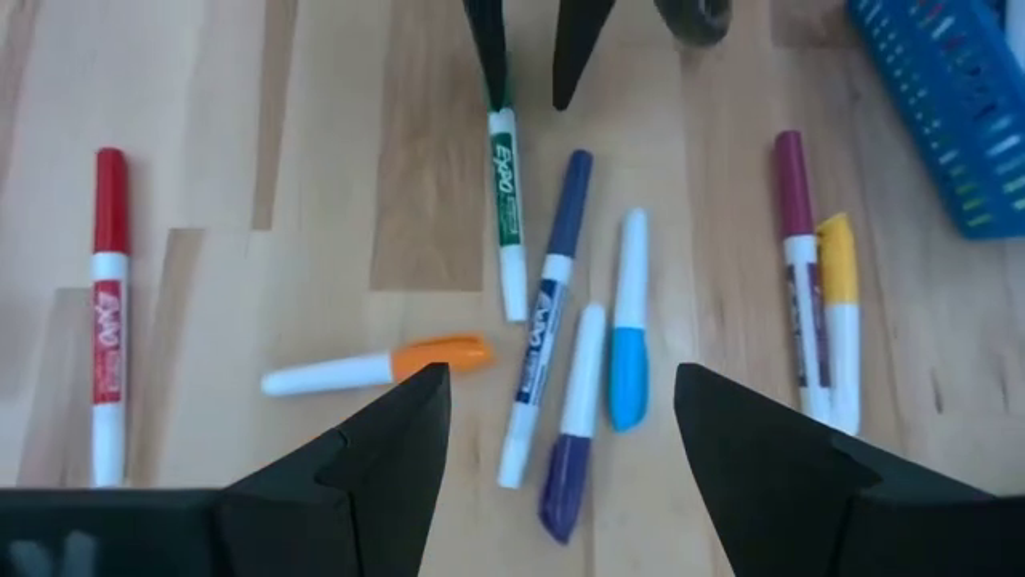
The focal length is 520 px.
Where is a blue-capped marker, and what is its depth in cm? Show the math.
Pixel: (628, 367)
Opposite edges: (628, 213), (628, 428)
Apparent size = 428 - 213 = 215 px
True size ≈ 8.5 cm
Distance from the camera = focal length * true size / apparent size = 520 * 8.5 / 215 = 20.6 cm
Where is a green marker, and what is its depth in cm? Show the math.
Pixel: (500, 117)
Opposite edges: (501, 108), (517, 321)
Apparent size = sqrt((517 - 501)^2 + (321 - 108)^2) = 214 px
True size ≈ 8.9 cm
Distance from the camera = focal length * true size / apparent size = 520 * 8.9 / 214 = 21.6 cm
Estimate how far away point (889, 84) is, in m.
0.228
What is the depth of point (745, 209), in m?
0.220
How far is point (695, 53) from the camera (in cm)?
23.6
